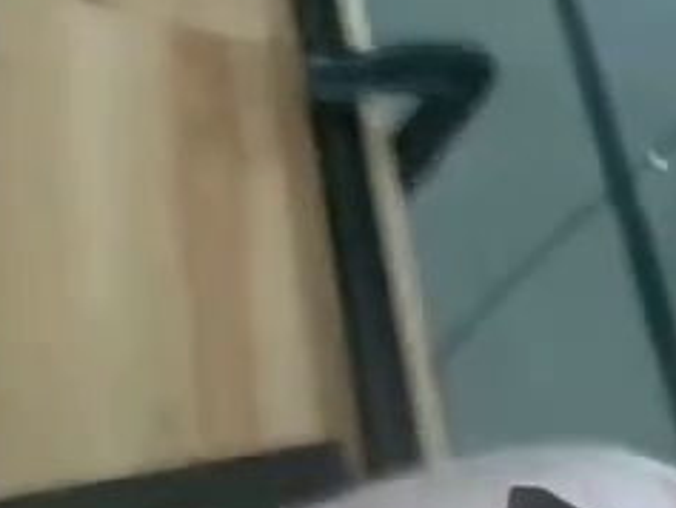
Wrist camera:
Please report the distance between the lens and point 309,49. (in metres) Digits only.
0.454
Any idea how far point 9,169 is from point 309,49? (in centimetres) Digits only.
15.8
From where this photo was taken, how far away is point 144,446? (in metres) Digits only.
0.337
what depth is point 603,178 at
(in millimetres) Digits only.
1775
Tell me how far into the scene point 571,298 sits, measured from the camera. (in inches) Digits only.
63.2
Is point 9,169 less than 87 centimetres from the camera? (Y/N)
Y
